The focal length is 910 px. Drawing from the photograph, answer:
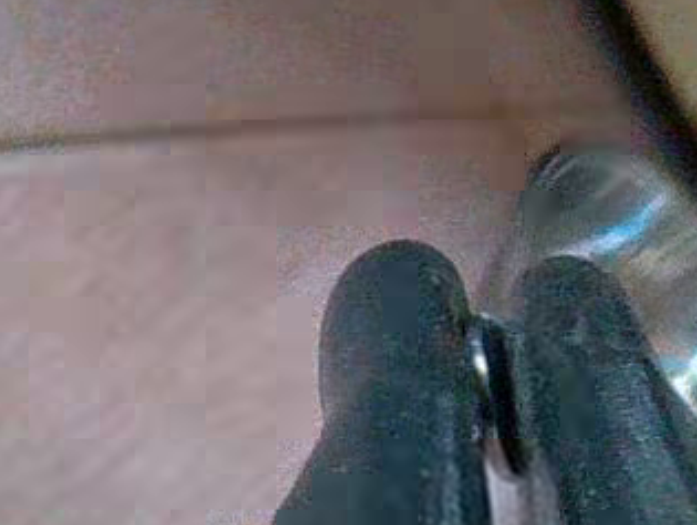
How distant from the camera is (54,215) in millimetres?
123

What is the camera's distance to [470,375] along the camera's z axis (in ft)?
0.254

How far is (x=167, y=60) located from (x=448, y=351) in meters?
0.090

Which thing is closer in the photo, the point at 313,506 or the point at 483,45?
the point at 313,506

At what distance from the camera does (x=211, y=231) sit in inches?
5.54

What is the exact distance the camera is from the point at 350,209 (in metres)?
0.167

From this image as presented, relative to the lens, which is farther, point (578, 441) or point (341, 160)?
point (341, 160)

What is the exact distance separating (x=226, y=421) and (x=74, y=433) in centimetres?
2.3

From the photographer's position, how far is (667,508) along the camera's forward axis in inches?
2.32

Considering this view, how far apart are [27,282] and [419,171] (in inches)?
3.66

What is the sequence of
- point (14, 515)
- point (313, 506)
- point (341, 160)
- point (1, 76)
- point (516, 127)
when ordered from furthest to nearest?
point (516, 127)
point (341, 160)
point (1, 76)
point (14, 515)
point (313, 506)

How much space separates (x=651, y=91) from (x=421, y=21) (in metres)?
0.133

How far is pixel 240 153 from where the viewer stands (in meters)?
0.152

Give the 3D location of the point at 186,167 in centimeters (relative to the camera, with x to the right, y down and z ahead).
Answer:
(-2.5, -1.5, 14.2)

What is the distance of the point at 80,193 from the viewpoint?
0.127 m

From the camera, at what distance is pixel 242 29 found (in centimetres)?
16.5

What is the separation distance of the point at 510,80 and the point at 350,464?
18.3 cm

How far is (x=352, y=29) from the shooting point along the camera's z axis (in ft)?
0.626

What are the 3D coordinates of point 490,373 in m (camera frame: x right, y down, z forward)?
(0.013, 0.010, 0.082)

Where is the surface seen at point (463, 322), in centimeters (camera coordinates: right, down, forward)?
(1.1, 0.6, 8.6)

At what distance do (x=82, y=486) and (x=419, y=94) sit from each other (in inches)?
4.75

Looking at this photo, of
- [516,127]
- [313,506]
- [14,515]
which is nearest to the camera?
[313,506]
